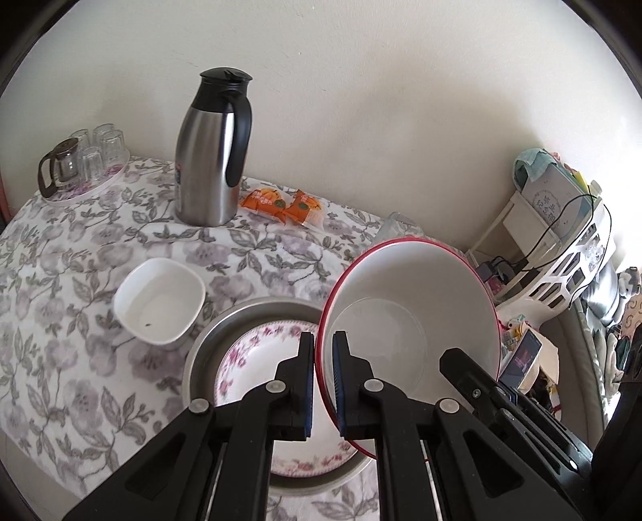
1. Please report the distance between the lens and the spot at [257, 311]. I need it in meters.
Roughly 0.284 meters
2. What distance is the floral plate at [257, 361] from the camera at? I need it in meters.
Roughly 0.266 meters
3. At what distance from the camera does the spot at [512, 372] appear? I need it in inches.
Roughly 15.0 inches
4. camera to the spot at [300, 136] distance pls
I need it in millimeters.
Roughly 501 millimeters
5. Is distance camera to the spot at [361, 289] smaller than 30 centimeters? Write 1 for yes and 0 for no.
1
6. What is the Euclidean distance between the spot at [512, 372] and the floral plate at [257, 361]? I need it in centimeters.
Roughly 51.1 centimeters
